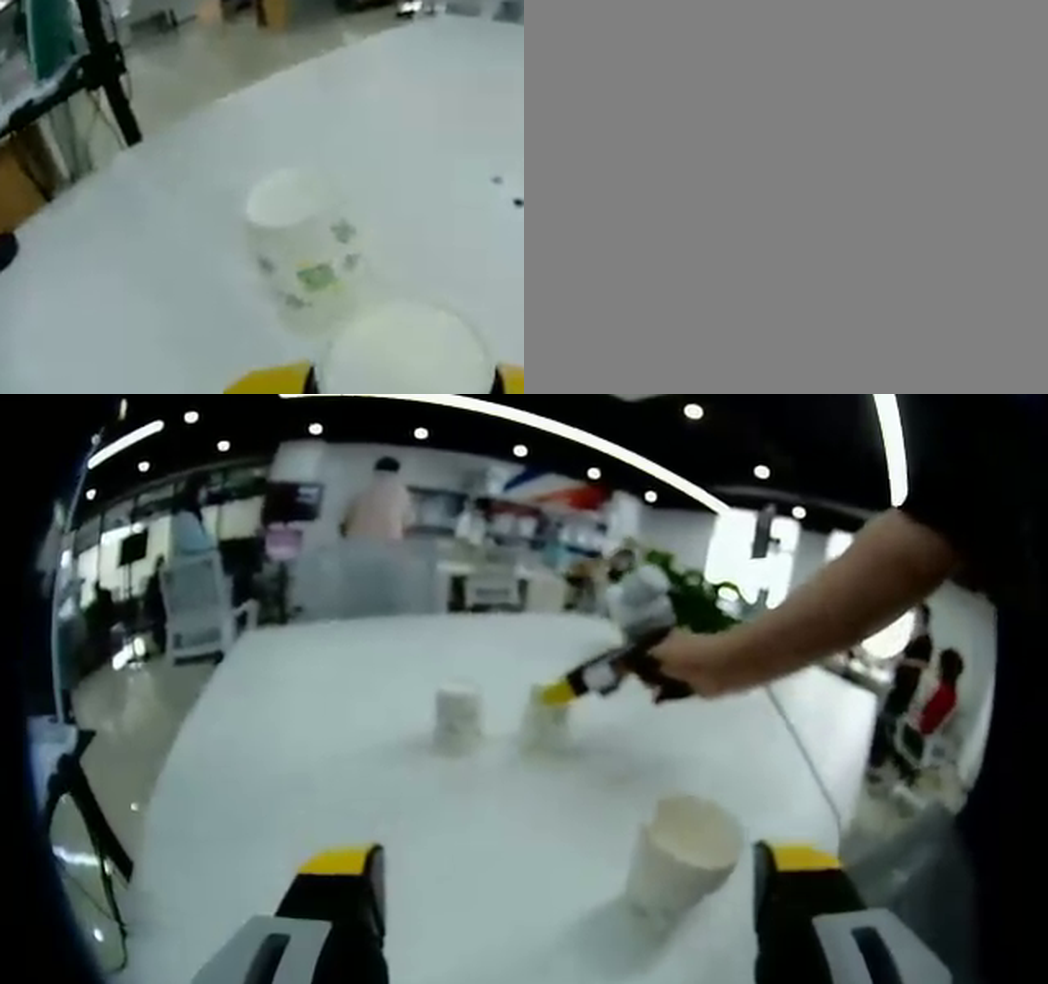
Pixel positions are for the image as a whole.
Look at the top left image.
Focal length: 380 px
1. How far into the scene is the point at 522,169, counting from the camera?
0.266 m.
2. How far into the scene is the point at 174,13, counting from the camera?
5.273 m.
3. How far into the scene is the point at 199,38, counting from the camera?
5.350 m.
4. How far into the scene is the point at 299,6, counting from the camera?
4.508 m.
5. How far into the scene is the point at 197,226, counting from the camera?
0.348 m.
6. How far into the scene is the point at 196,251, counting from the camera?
0.318 m.
